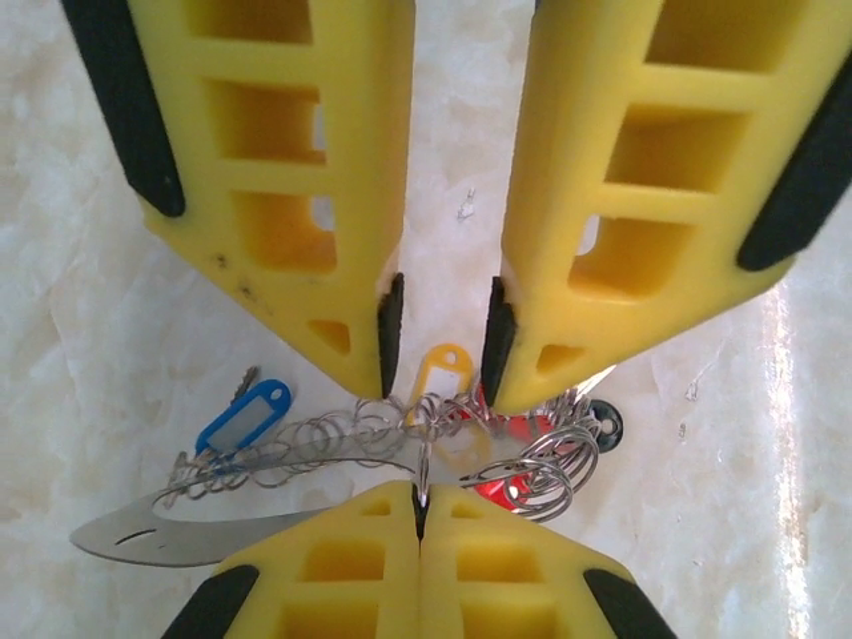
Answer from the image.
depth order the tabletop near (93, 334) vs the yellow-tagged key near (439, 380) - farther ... the tabletop
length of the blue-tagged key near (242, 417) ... 51 mm
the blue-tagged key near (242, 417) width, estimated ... 21 mm
